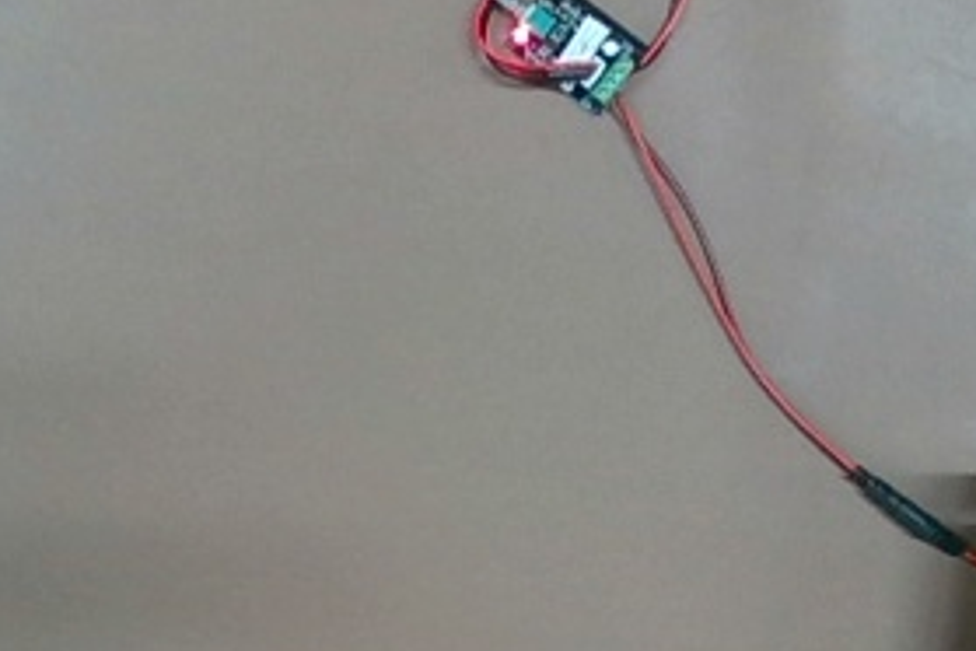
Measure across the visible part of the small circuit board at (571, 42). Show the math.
Real span ≈ 5.0 cm
Endpoints: (527, 7), (623, 83)
Span in the image = sqrt((623 - 527)^2 + (83 - 7)^2) = 122 px
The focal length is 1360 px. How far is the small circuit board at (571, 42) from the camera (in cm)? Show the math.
Distance = focal length * real span / span in the image = 1360 * 5.0 / 122 = 55.7 cm
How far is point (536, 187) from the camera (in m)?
0.572
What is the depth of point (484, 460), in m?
0.587
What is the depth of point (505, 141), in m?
0.569
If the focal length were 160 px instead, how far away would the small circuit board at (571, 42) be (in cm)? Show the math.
Distance = focal length * real span / span in the image = 160 * 5.0 / 122 = 6.6 cm
